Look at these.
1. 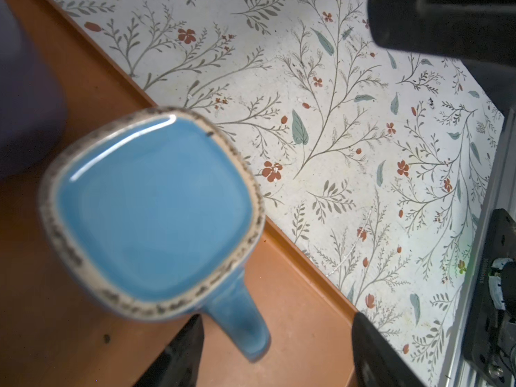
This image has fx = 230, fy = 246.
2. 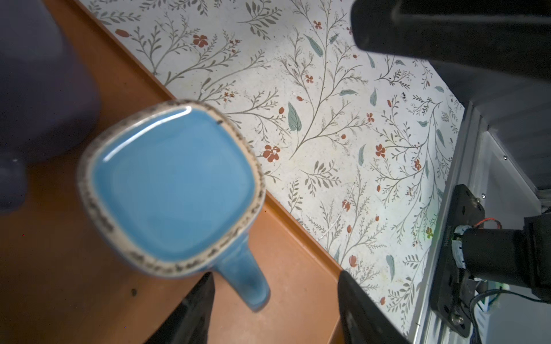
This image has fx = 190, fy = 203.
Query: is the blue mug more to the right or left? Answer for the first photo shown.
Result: left
